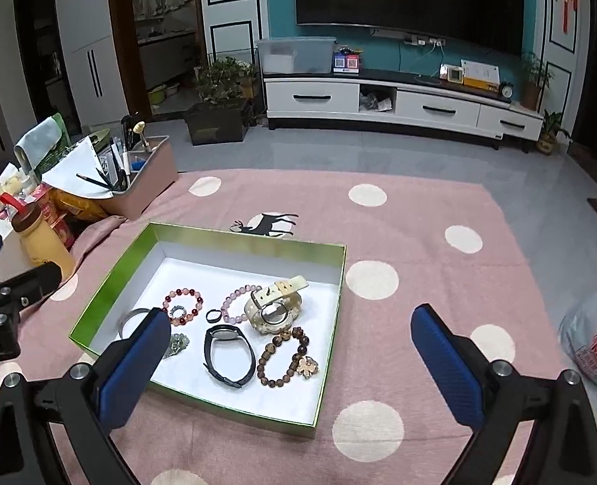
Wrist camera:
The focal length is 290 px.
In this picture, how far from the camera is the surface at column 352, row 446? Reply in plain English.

Maybe 0.230 m.

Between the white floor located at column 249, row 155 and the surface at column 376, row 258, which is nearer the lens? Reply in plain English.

That's the surface at column 376, row 258.

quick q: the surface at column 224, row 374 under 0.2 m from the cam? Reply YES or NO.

NO

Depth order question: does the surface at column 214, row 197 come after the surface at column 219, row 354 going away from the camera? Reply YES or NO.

YES

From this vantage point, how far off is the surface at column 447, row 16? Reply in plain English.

It's roughly 1.297 m from the lens.

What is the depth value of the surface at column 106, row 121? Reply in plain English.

The depth is 2.254 m.

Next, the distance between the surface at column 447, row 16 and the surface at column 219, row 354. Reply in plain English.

Around 2.185 m, point to point.

